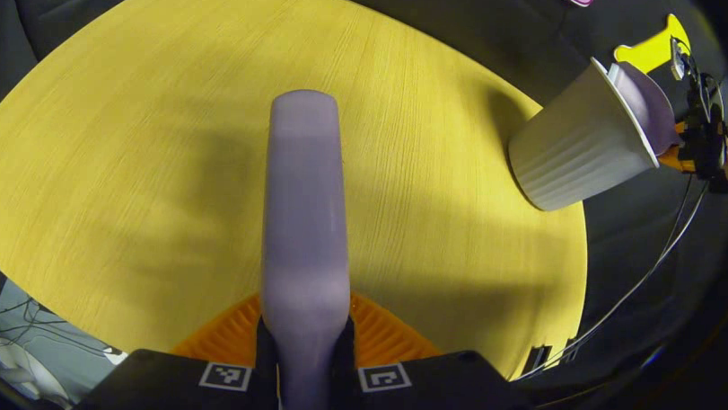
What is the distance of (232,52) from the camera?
0.32 m

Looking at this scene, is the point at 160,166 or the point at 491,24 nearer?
the point at 160,166

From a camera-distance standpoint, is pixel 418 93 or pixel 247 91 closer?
pixel 247 91

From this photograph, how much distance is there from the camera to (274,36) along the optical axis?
1.170 feet

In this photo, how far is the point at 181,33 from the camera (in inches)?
11.41

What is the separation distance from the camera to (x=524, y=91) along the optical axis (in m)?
0.61

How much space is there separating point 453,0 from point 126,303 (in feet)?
2.40

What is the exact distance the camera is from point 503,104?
0.54 m

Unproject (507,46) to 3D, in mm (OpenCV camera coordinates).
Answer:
(348, -370, 492)

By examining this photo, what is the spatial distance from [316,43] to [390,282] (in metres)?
0.41

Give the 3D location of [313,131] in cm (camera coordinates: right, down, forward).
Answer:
(-2.2, -3.7, 12.2)

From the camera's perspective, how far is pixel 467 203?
15.39 inches

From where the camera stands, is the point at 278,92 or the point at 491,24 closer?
the point at 278,92

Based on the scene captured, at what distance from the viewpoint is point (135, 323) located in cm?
17.8

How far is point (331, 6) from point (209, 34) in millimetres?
273

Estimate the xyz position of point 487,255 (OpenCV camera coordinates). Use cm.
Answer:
(17.7, 8.5, 37.7)

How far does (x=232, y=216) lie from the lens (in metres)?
0.25

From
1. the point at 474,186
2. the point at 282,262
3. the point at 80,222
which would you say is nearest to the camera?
the point at 282,262

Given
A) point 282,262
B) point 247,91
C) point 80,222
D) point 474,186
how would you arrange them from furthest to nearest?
1. point 474,186
2. point 247,91
3. point 80,222
4. point 282,262

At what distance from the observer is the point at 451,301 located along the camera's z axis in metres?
0.33

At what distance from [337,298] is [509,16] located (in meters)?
0.64

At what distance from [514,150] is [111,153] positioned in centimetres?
59.6

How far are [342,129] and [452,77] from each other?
1.007 ft
